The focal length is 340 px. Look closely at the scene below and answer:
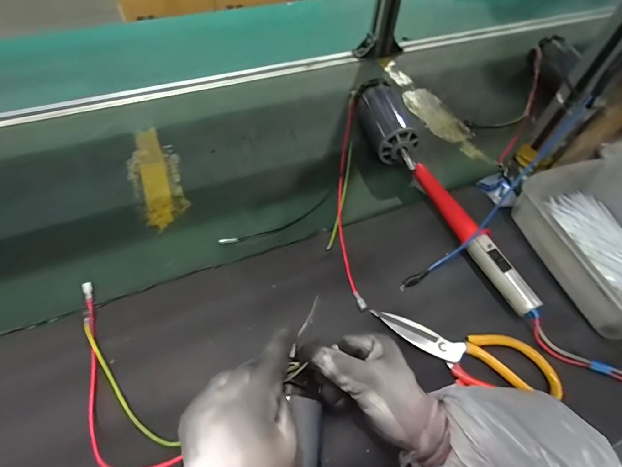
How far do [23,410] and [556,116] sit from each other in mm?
731

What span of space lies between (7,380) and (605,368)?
2.235 ft

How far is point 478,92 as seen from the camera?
721 mm

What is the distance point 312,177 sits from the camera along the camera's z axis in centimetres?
54.4

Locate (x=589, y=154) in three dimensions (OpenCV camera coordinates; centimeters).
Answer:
(43.9, -12.4, 54.0)

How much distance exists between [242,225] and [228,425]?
314mm

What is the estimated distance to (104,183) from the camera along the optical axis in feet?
1.817

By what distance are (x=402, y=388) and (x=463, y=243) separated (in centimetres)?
22.9

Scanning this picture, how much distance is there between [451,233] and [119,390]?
440mm

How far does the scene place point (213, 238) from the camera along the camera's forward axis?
46.8cm

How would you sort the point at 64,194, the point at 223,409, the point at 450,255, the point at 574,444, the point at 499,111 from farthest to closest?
the point at 499,111 → the point at 64,194 → the point at 450,255 → the point at 574,444 → the point at 223,409

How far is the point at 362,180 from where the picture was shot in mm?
544

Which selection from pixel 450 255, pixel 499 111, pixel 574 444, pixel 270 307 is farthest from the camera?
pixel 499 111

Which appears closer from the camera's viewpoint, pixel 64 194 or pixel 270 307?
pixel 270 307

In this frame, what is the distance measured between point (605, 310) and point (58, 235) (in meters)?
0.708

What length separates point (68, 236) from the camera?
1.647 feet

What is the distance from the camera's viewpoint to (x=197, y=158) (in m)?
0.559

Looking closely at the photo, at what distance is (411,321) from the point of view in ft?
1.322

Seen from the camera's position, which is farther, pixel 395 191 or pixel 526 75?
pixel 526 75

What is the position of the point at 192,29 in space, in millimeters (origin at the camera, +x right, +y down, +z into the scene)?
(-321, -554, 928)

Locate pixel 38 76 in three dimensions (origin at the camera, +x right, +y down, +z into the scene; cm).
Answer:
(-55.1, -31.6, 69.2)

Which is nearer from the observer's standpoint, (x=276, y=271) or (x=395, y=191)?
(x=276, y=271)

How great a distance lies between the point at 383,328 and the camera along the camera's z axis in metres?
0.396
